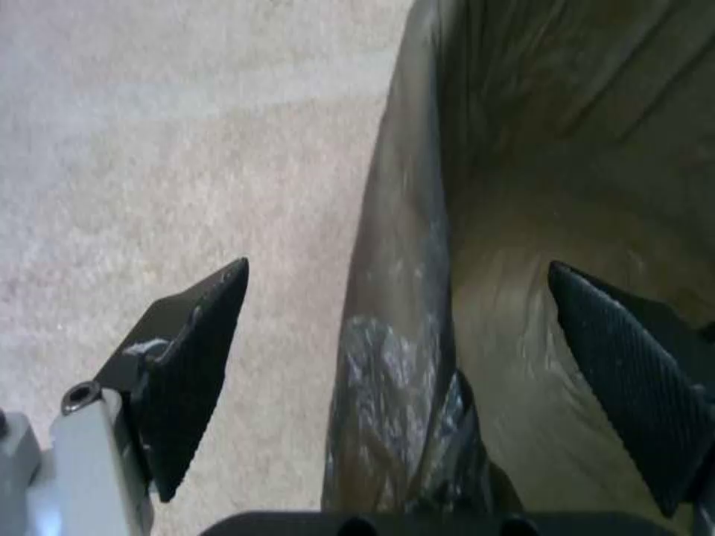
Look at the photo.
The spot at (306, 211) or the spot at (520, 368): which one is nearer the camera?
the spot at (520, 368)
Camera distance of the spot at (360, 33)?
approx. 17.5 inches
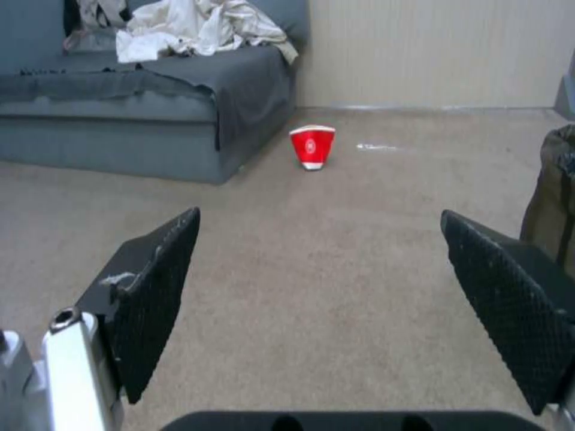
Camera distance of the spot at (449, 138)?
approx. 44.3 inches
